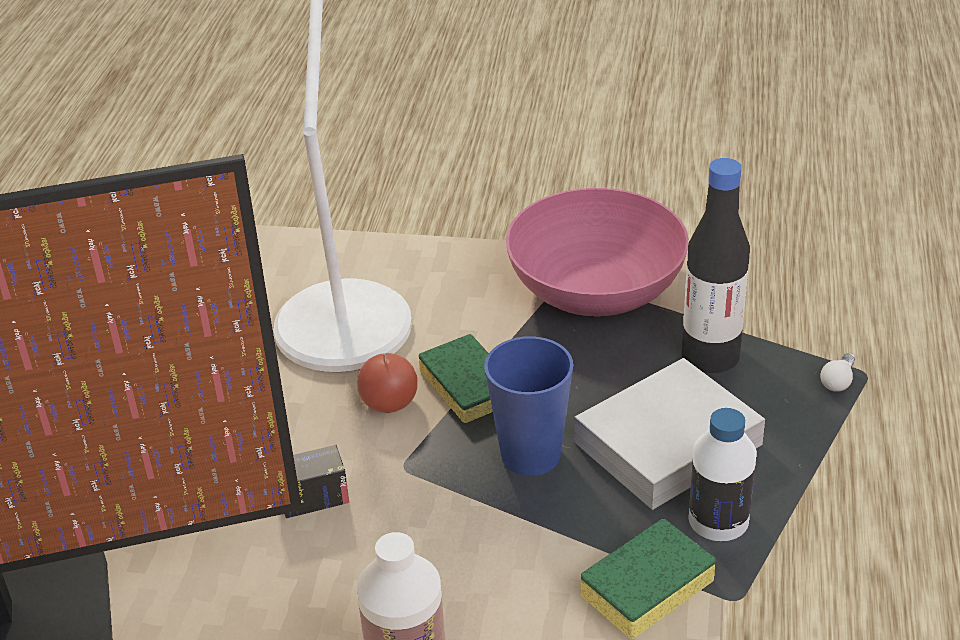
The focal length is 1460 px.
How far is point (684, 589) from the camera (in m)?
1.251
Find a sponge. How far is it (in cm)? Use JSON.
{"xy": [647, 578], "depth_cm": 125.0}
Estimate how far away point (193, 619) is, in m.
1.271
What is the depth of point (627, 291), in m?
1.499
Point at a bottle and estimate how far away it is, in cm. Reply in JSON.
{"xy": [717, 275], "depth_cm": 141.8}
